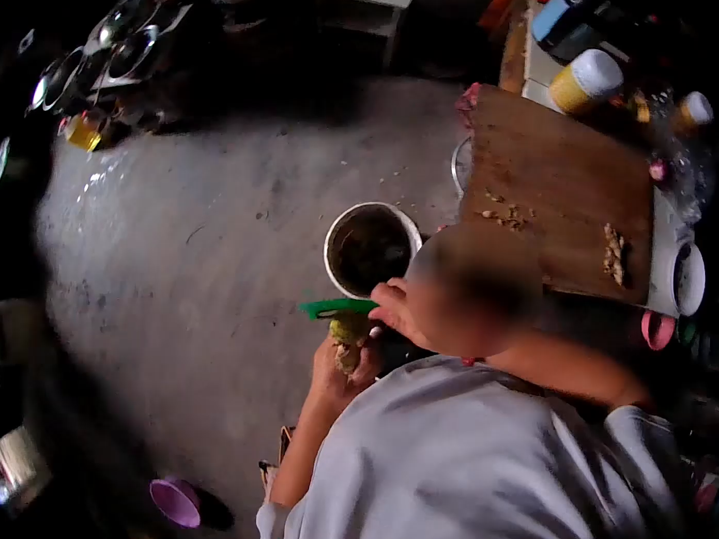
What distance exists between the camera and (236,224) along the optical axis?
54.49 inches

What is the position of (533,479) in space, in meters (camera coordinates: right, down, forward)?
(0.112, 0.148, 0.160)

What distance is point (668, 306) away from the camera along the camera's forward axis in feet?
1.69

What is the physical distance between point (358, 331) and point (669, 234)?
80.5 centimetres

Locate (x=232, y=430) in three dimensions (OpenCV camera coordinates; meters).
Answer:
(-0.678, 0.772, 1.356)

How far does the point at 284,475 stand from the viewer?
1.118ft

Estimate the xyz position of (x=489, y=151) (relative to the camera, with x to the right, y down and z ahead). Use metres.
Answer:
(0.216, -0.209, 0.491)

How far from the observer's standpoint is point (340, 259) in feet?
4.18

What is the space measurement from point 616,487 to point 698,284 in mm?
801

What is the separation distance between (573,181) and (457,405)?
0.52m

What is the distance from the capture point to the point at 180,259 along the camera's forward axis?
135.4cm

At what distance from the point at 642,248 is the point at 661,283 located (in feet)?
0.41

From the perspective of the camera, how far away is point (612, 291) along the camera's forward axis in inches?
19.21

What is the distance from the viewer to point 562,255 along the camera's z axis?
48.7cm

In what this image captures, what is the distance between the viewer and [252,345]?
138.1cm

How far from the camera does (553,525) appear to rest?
0.12 meters
